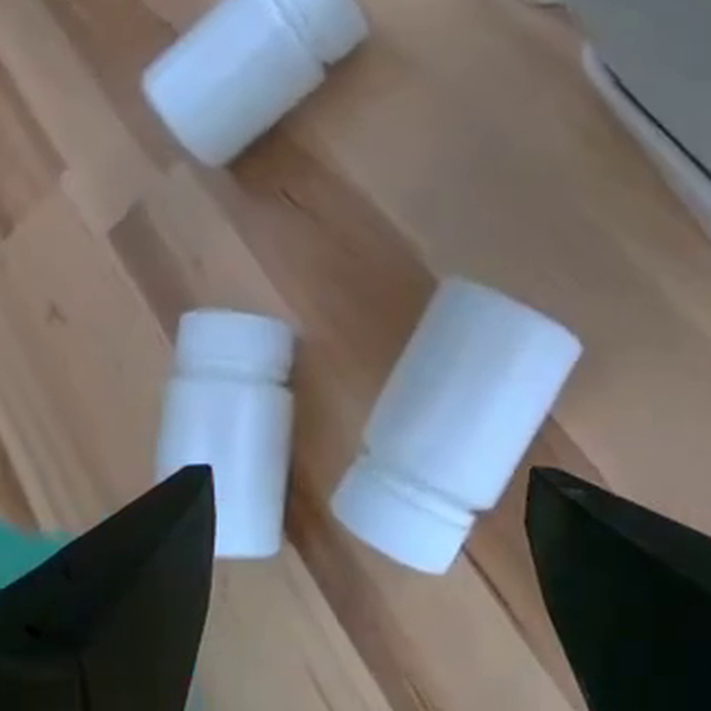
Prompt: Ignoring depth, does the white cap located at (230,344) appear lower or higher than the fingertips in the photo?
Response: In the photo, the white cap located at (230,344) appears higher than the fingertips.

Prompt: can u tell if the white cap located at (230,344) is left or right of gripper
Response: I'd say left.

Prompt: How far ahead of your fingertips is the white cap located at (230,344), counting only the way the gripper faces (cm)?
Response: The white cap located at (230,344) is 9.9 cm ahead.

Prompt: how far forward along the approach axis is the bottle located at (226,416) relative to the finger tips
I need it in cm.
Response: 8.9 cm.

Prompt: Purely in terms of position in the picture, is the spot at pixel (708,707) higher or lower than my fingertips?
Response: The spot at pixel (708,707) is lower in the picture.

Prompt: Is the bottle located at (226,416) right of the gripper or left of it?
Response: Left, that's it.

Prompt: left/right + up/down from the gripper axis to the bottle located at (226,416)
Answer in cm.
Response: Aligning the claw with the bottle located at (226,416) in the tool frame takes 3.6 cm to the left and 2.8 cm down.

